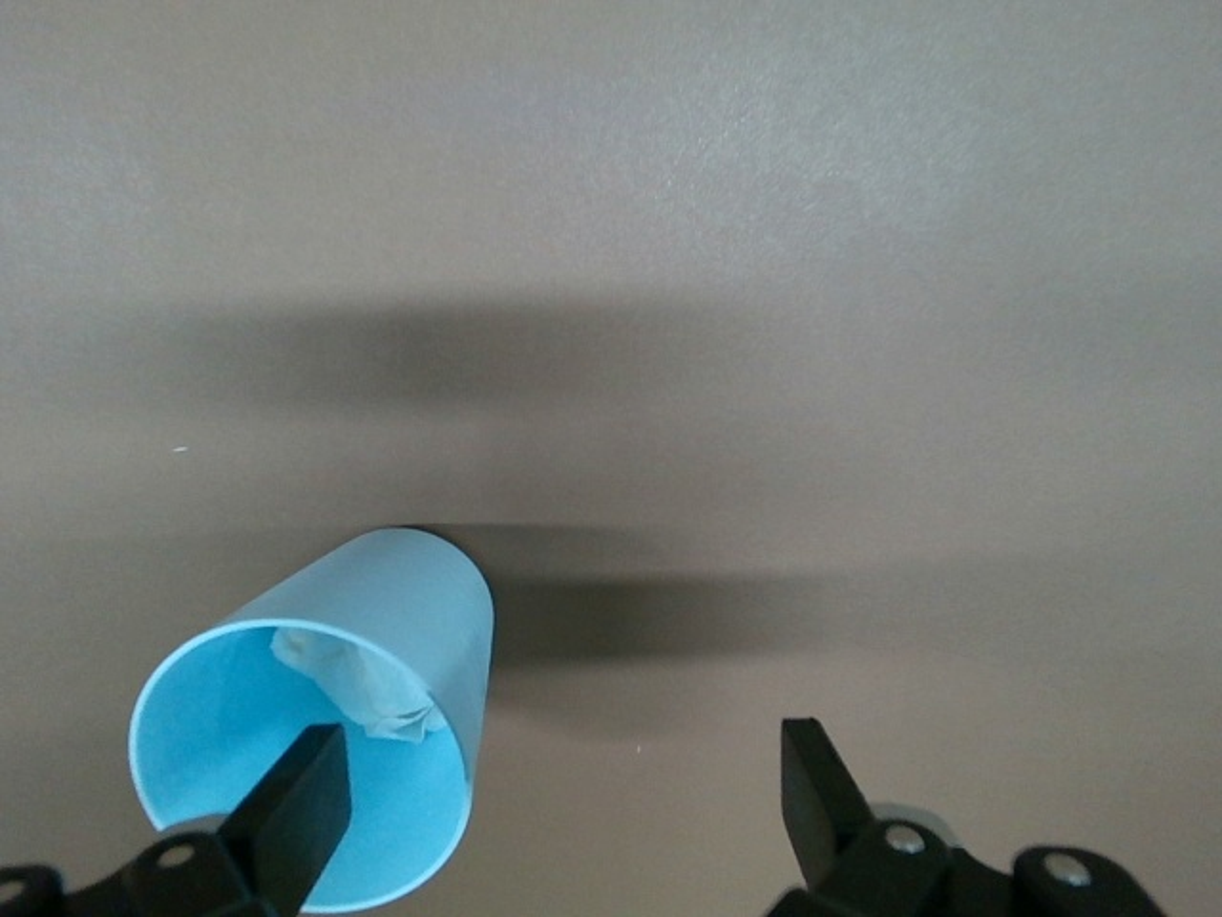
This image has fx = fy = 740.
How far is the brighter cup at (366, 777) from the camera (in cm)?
17.0
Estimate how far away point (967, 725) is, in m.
0.246
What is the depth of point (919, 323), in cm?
21.1
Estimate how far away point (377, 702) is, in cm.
22.5
